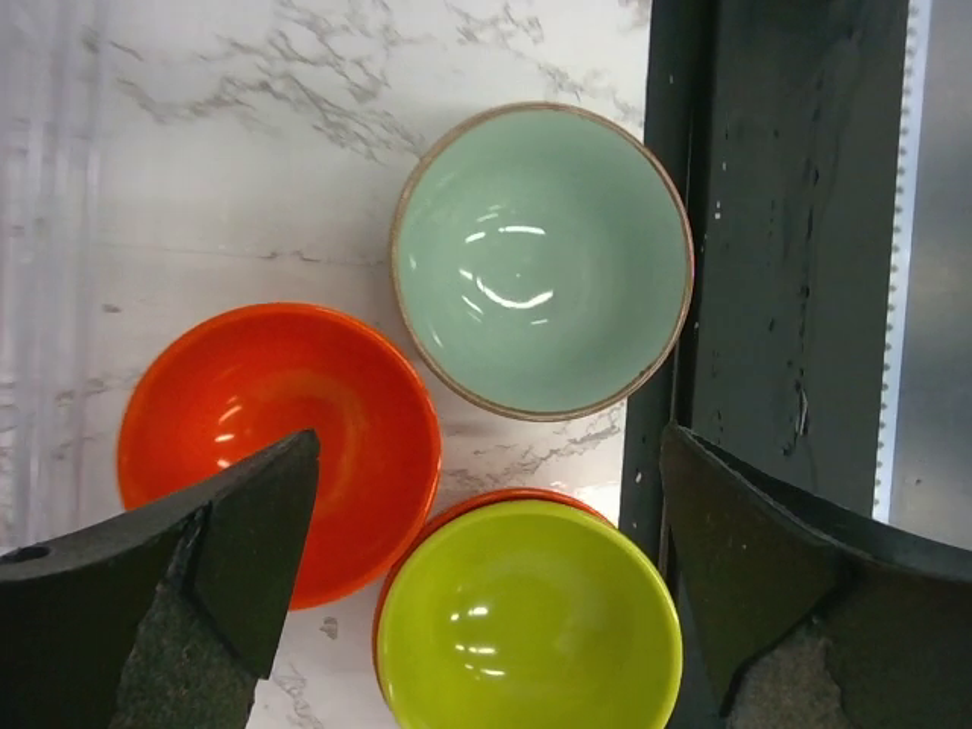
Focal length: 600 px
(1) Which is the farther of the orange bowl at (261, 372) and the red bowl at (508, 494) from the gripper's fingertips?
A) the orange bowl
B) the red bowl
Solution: A)
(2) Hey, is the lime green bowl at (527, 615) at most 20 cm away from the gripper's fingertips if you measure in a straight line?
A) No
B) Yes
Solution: B)
